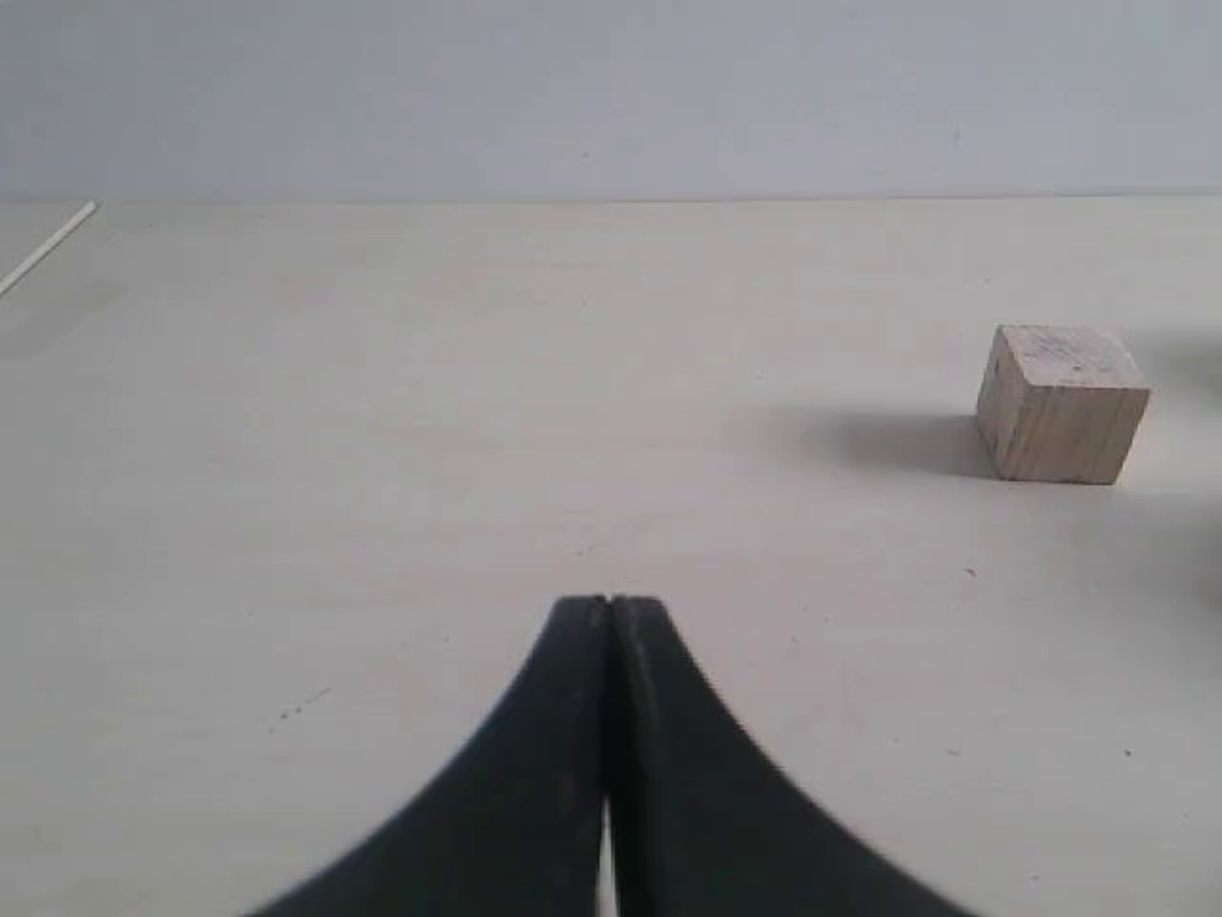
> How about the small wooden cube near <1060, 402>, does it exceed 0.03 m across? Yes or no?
yes
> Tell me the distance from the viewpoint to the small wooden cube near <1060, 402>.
0.386 m
